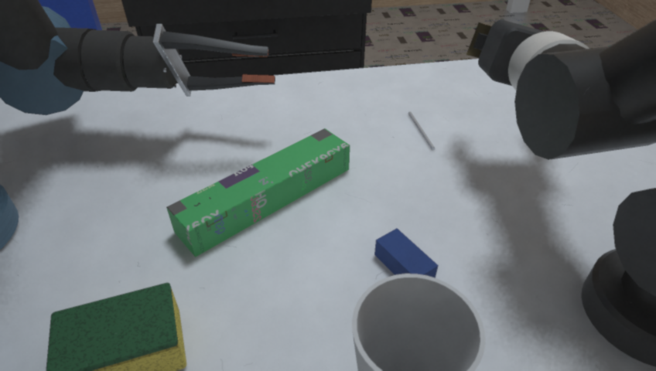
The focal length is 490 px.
What distance separates the sponge located at 119,334 from the camera? No need to be exact.

374 mm.

Tell me the distance from the camera to the block located at 403,255. No need to be exact.

457 mm.

Pixel 616,198 is how far from the camera? No need to be exact.

548 mm.

From the camera's point of view, which is nearer: the box located at 257,191 or pixel 439,103?

The box located at 257,191.

Estimate the true distance between pixel 616,198 and the sponge located at 119,334. No need to be exact.

526 mm.

depth from camera for pixel 59,195
No need to be exact.

552 mm.

